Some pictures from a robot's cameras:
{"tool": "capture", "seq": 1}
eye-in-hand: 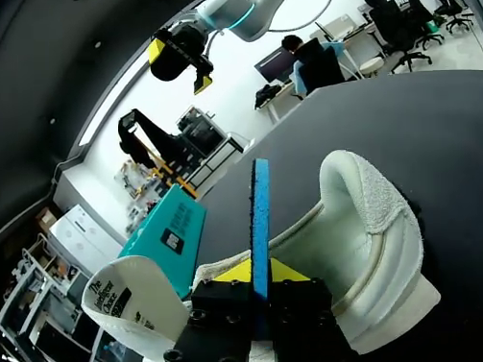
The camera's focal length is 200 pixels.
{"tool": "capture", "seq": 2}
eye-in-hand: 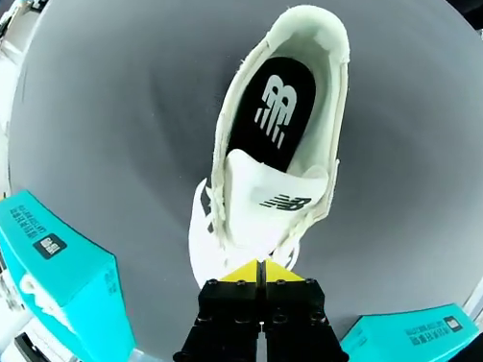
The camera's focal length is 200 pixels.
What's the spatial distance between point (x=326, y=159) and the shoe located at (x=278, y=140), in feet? 0.2 ft
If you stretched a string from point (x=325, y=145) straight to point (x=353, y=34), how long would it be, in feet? 0.6 ft
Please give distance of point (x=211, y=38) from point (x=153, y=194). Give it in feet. 0.6 ft
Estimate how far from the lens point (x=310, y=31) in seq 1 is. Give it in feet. 8.2 ft
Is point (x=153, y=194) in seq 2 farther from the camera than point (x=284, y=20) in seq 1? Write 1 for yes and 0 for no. 0
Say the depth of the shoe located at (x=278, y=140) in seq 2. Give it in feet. 0.5 ft
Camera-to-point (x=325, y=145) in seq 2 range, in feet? 0.4 ft
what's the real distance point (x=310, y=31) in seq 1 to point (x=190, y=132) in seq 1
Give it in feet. 8.3 ft
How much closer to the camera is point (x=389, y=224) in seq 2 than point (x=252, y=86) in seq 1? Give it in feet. 8.5 ft
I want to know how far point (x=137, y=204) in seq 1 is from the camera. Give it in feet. 10.6 ft
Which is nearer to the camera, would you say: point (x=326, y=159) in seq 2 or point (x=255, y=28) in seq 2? Point (x=326, y=159) in seq 2
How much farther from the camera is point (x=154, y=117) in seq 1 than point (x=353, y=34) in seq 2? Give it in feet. 8.9 ft
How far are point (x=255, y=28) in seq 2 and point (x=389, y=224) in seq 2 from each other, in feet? 1.0 ft
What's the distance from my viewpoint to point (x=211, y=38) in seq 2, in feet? 0.6 ft
